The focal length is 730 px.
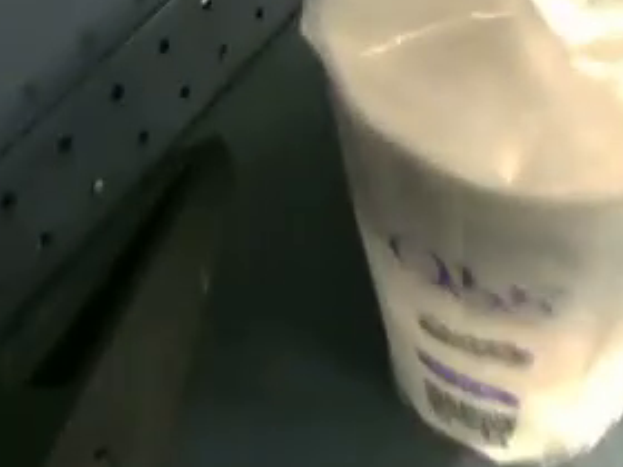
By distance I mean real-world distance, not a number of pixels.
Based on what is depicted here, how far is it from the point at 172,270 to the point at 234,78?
0.226 metres

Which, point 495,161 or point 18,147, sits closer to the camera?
point 495,161

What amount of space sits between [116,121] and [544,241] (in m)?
0.228

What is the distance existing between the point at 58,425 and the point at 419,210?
0.146ft

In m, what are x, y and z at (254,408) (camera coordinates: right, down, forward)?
(-0.017, 0.055, 0.241)

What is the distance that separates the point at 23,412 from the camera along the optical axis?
82 mm

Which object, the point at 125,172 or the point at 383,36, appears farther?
the point at 125,172

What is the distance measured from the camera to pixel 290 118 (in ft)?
0.998

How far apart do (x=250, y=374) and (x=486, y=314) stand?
0.500ft

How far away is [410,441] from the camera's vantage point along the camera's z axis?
0.730ft

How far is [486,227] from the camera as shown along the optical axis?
3.29 inches

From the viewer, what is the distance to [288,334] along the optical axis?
0.829 feet

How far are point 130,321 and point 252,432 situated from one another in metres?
0.152

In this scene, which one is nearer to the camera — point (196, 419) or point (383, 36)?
point (383, 36)

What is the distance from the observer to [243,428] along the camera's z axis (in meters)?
0.238

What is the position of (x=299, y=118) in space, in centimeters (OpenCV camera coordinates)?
(-0.5, -4.7, 30.4)

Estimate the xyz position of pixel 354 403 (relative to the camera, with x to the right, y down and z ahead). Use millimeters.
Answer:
(14, 54, 233)

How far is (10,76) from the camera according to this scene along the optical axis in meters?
0.250

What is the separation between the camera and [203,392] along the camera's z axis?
0.817ft

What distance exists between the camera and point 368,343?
0.802 feet
